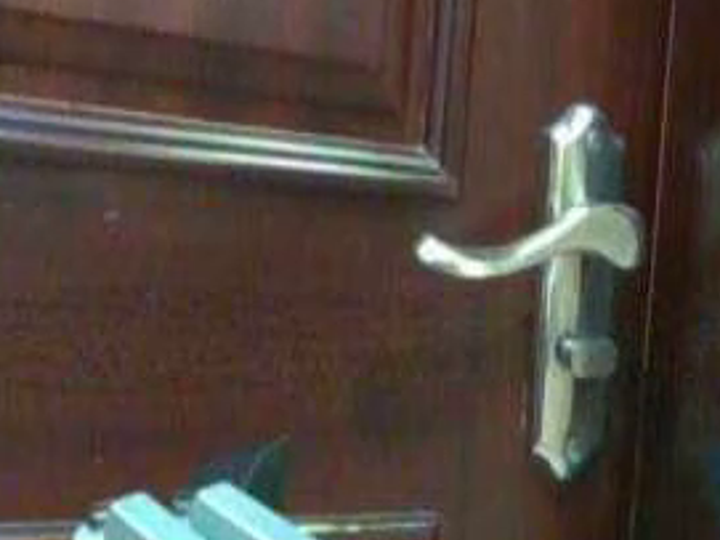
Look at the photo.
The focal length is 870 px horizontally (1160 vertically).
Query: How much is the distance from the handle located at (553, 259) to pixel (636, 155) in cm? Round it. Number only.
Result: 7
